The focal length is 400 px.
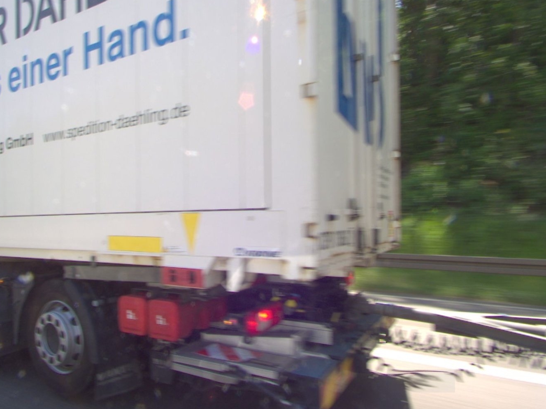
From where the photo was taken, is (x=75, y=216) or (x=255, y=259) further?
(x=75, y=216)

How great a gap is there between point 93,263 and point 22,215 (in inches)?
34.5

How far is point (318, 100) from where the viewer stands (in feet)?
7.00

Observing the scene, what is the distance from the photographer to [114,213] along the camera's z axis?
107 inches

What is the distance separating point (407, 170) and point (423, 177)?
797 mm

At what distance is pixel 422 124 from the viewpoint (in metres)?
2.65

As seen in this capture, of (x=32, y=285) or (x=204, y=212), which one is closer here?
(x=204, y=212)

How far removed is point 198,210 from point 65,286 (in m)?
1.65

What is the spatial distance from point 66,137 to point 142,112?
0.78 metres

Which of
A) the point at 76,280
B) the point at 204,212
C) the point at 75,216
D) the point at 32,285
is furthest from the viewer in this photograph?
the point at 76,280

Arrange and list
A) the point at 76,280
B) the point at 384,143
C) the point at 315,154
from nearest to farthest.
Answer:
the point at 384,143 < the point at 315,154 < the point at 76,280

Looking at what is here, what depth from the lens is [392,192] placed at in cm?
197

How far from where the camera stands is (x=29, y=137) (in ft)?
10.3

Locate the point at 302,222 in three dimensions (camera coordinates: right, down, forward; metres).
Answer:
(0.15, 0.09, 2.15)

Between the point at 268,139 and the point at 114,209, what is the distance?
1.25m

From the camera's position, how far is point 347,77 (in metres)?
2.07

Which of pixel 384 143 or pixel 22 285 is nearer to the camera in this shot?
pixel 384 143

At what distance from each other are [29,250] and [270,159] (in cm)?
228

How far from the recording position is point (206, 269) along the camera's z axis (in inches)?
95.9

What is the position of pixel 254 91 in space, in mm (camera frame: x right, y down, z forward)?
(-107, -608, 2296)

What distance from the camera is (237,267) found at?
7.51 ft

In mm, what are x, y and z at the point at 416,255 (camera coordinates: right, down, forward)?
(917, 323, 2723)

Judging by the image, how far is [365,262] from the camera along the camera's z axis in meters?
1.99
